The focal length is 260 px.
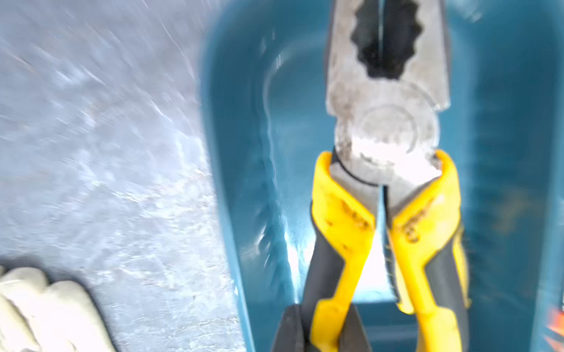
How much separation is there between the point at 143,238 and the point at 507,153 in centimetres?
26.7

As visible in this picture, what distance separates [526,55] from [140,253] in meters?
0.29

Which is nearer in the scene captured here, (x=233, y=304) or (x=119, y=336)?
(x=233, y=304)

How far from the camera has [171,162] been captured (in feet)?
0.68

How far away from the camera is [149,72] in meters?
0.19

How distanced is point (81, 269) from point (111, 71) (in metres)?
0.16

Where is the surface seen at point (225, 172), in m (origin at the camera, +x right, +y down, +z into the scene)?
(-0.026, -0.002, 0.127)

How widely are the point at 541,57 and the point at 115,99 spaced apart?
258 millimetres

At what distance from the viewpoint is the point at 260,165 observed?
173mm

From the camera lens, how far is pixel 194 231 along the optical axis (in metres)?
0.22

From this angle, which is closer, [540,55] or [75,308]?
[540,55]

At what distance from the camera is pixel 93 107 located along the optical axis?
0.21 m

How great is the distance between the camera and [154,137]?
204 millimetres

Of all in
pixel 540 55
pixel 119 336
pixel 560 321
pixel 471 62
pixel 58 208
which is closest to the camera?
pixel 540 55

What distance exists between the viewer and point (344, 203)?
6.3 centimetres

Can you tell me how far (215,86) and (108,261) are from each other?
200mm

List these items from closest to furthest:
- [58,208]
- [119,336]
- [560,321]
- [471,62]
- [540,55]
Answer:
[540,55]
[471,62]
[560,321]
[58,208]
[119,336]

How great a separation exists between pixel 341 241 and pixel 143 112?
188mm

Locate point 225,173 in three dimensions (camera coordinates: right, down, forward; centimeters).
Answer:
(-2.6, -0.1, 12.7)

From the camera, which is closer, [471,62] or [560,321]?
[471,62]

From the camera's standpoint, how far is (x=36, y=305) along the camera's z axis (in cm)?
24.7

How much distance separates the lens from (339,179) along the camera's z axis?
0.07 metres

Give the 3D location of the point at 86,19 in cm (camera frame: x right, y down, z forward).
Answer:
(-13.2, -10.0, 19.2)
